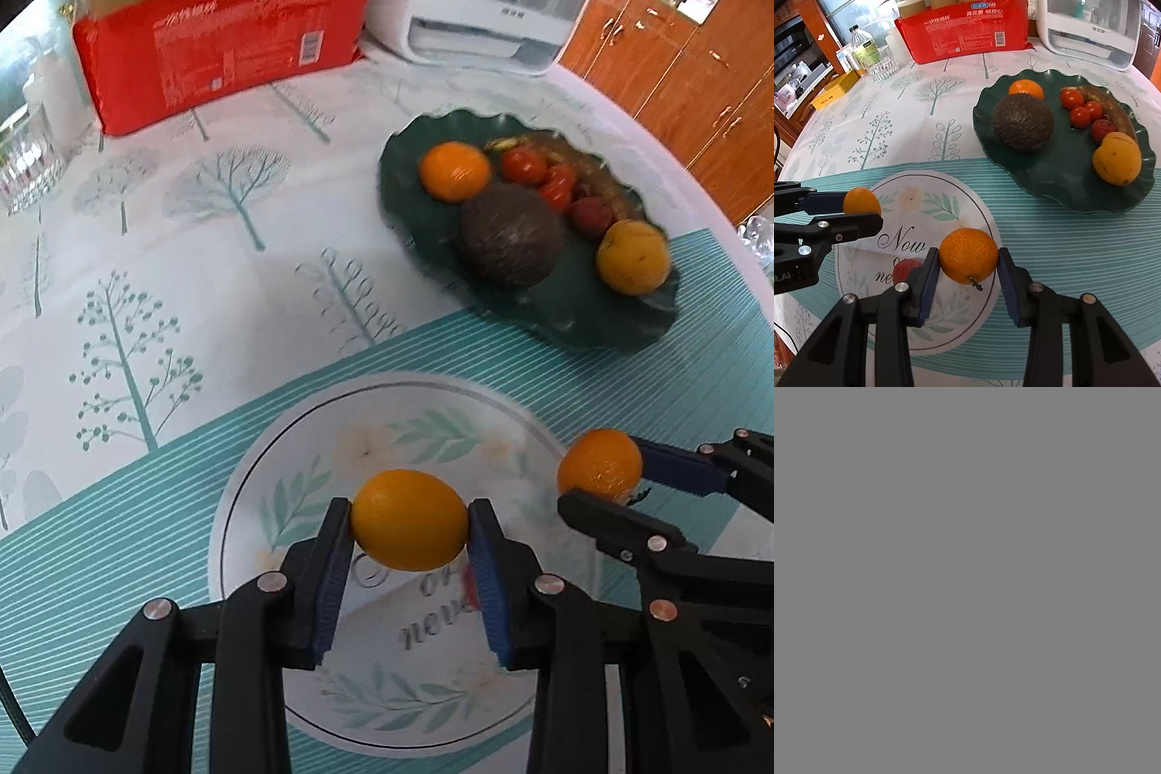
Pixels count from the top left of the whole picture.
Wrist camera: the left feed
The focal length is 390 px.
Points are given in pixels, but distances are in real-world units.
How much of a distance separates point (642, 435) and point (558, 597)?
7.52 inches

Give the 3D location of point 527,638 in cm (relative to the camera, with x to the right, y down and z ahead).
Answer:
(2.8, 5.1, 6.3)

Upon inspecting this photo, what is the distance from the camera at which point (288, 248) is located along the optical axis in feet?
0.728

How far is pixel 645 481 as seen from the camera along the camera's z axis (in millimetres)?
201

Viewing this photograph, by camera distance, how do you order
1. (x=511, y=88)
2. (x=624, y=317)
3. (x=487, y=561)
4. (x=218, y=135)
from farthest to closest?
(x=511, y=88)
(x=218, y=135)
(x=624, y=317)
(x=487, y=561)

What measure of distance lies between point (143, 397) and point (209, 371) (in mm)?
41

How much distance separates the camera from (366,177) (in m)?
0.254

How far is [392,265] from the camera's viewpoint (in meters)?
0.227

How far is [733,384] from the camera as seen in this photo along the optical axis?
24.6cm

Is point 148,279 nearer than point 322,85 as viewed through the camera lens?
Yes

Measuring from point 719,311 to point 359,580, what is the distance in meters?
0.399

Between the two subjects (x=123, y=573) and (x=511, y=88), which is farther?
(x=511, y=88)

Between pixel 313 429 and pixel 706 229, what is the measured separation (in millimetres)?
502

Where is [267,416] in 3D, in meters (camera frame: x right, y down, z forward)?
(-0.059, 0.014, 0.185)

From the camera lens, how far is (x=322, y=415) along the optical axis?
0.619ft

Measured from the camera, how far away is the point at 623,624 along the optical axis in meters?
0.061

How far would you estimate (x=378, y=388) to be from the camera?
198 millimetres

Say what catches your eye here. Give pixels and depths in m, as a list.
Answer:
- tabletop (90, 249): 0.206 m
